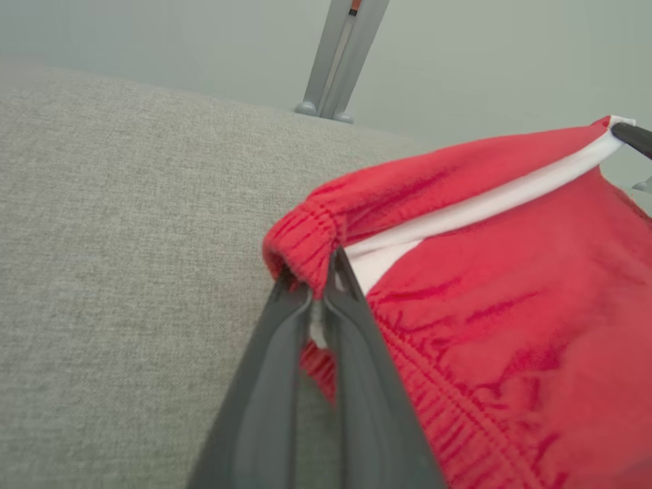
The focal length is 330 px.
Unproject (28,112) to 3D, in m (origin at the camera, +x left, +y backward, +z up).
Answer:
(0.165, -0.167, 0.073)

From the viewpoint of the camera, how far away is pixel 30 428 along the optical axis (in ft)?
0.28

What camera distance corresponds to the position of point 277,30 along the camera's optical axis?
1.572 ft

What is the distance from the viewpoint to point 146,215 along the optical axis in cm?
14.3

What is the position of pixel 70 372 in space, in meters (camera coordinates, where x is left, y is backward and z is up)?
(0.078, -0.097, -0.040)

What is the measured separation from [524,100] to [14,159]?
0.76 metres

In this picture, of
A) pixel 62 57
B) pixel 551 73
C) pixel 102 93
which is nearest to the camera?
pixel 102 93

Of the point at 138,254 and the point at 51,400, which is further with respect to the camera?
the point at 138,254

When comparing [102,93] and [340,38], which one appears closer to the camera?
[102,93]

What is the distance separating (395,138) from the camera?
0.979 ft

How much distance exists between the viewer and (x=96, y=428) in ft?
0.30

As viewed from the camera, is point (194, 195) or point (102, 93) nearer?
point (194, 195)

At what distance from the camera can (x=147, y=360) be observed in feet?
0.35

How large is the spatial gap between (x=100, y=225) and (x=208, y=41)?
456 millimetres

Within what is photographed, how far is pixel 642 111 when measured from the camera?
0.71 metres

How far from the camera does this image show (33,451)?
83 mm

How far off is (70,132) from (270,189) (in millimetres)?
111

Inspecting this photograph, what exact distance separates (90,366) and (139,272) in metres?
0.04

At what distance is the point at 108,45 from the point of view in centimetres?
44.6

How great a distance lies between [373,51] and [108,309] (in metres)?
0.55

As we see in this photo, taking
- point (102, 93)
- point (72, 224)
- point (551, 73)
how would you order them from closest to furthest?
point (72, 224) → point (102, 93) → point (551, 73)

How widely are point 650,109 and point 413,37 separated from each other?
1.938 ft

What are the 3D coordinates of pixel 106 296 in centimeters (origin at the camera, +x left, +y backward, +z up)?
(7.9, -11.5, -1.9)
